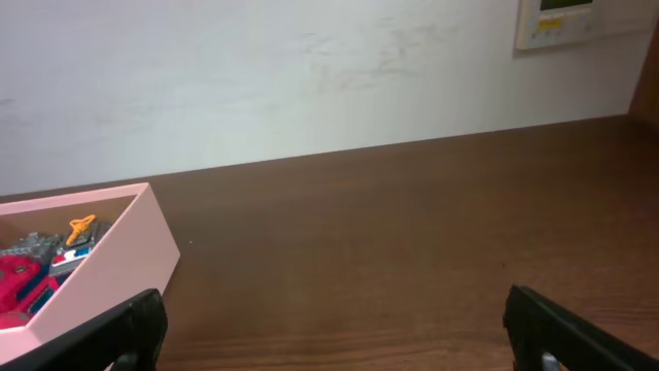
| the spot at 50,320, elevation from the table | 4 inches |
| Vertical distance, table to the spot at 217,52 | 8 inches |
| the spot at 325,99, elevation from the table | 4 inches |
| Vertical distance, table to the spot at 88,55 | 9 inches |
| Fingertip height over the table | 7 inches |
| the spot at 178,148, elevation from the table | 2 inches |
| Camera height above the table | 10 inches |
